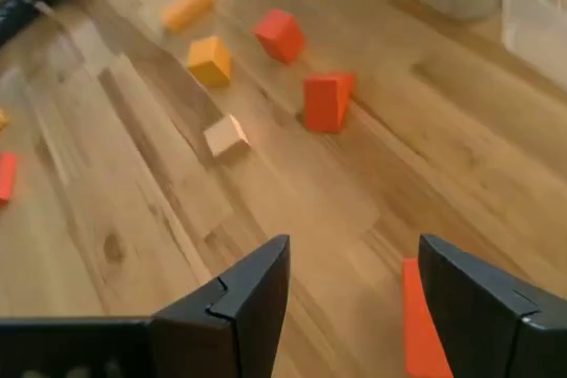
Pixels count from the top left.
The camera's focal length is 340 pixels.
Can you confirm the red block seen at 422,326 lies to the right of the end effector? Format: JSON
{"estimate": true}
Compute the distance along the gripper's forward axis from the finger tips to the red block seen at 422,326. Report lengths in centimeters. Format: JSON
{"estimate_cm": 6.3}
